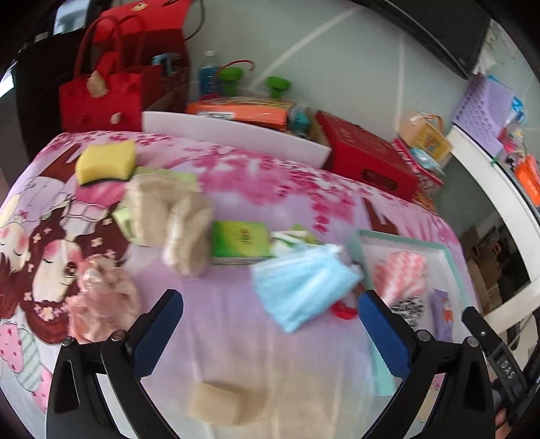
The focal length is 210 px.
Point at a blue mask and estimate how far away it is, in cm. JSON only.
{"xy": [304, 287], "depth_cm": 17.6}
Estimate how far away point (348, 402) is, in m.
0.152
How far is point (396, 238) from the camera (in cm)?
30.1
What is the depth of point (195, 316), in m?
0.173
